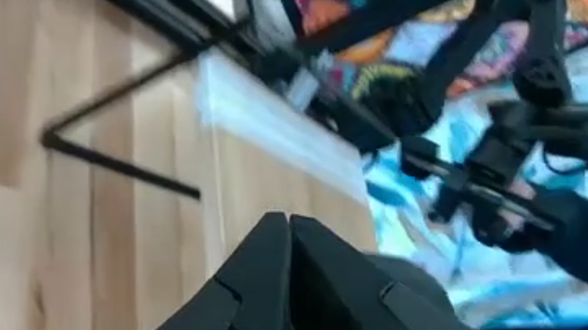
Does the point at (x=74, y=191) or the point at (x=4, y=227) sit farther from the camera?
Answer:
the point at (x=74, y=191)
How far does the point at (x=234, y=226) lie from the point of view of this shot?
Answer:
around 256 millimetres
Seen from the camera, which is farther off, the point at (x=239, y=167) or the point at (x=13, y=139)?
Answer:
the point at (x=13, y=139)
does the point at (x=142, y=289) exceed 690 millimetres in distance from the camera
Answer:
no
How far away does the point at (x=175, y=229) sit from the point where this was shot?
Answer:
around 440 millimetres
